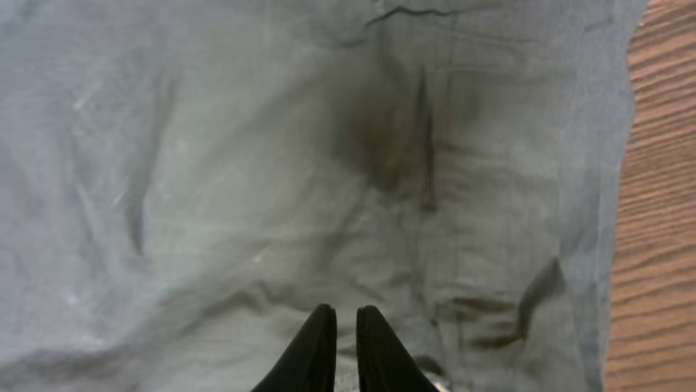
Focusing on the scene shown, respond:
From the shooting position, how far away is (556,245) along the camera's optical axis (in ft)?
0.470

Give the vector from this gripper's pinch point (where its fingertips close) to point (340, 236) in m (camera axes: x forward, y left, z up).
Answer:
(0.065, 0.002, 0.016)

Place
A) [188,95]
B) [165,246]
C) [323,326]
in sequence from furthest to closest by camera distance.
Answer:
[165,246]
[188,95]
[323,326]

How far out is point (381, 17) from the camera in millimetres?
131

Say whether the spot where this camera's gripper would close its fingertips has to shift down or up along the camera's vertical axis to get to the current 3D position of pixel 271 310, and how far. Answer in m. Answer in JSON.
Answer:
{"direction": "down", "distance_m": 0.023}

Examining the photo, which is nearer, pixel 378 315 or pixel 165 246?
pixel 378 315

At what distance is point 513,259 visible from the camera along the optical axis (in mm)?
143

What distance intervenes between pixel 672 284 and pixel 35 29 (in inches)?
11.15

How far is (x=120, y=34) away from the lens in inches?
5.43

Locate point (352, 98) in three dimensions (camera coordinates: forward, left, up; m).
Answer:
(0.141, -0.003, 0.038)

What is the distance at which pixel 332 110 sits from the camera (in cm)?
14.4

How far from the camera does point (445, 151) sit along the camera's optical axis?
0.143 meters

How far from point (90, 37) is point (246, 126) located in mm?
69

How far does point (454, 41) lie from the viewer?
13.1 centimetres

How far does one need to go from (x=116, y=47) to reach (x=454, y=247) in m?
0.159

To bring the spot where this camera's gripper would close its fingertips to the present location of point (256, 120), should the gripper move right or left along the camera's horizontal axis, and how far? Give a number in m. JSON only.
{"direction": "left", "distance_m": 0.037}

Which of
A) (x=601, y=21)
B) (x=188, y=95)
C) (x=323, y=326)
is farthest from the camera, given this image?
(x=188, y=95)

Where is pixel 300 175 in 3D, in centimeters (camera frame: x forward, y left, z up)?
(15.4, 1.9, 0.8)

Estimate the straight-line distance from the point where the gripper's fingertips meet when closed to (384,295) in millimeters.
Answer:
70

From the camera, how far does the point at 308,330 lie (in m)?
0.076

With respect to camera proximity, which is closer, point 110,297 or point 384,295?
point 384,295

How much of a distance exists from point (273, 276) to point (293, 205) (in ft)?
0.126

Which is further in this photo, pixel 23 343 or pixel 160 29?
pixel 23 343

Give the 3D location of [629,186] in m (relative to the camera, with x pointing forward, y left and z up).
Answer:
(0.140, -0.114, 0.003)

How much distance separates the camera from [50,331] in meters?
0.189

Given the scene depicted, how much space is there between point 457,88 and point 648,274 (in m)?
0.116

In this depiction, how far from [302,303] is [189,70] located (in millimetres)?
116
